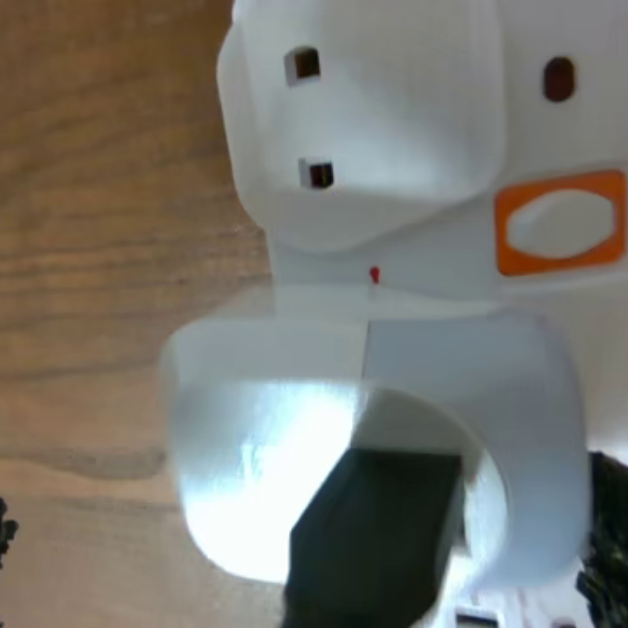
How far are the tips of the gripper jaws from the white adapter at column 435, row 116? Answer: The gap is 7.3 centimetres.
